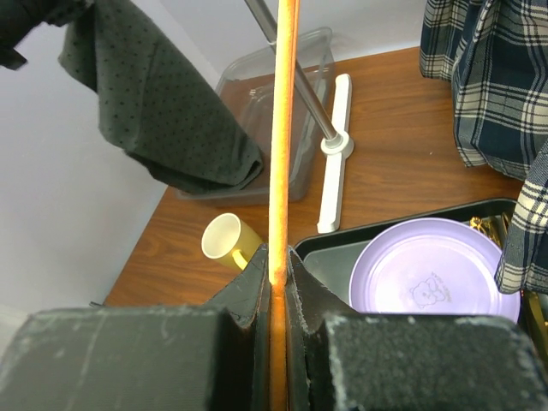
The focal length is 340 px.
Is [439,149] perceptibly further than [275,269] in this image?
Yes

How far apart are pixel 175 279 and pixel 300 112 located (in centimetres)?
44.5

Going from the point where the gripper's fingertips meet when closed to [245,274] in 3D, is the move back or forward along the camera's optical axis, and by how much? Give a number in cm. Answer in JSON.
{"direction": "back", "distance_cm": 4.2}

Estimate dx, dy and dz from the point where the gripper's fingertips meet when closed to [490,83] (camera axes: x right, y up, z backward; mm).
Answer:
(217, 149, -193)

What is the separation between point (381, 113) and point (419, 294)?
35.6 centimetres

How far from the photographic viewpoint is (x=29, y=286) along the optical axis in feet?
2.310

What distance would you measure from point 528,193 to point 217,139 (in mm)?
556

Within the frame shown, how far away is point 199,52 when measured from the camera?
38.21 inches

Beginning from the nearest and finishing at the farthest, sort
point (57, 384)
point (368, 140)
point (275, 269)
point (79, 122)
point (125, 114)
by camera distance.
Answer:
point (57, 384), point (275, 269), point (125, 114), point (368, 140), point (79, 122)

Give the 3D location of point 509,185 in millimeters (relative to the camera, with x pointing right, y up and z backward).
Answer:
(313, 35, -456)

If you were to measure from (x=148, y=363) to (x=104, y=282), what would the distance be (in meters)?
0.914

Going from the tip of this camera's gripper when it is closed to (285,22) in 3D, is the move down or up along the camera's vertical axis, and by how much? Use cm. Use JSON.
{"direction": "up", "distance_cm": 7.8}

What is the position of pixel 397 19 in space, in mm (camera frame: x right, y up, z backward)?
(231, 379, -659)

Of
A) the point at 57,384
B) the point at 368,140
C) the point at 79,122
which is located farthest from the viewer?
the point at 79,122

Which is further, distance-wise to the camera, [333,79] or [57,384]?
[333,79]

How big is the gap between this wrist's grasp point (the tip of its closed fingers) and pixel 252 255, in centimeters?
41.0

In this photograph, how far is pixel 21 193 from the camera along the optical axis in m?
0.676

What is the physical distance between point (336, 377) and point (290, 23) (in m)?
0.107

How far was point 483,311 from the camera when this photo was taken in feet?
1.299

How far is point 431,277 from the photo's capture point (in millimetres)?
446

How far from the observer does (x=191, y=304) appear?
653mm

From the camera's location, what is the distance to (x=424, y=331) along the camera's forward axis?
0.106 ft

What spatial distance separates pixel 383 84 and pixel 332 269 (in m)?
0.395

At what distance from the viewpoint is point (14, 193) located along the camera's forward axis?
0.665 metres

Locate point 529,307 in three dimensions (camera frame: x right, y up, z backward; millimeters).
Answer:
(277, -108, -370)

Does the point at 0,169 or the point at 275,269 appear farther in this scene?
the point at 0,169

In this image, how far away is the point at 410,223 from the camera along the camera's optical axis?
0.475 m
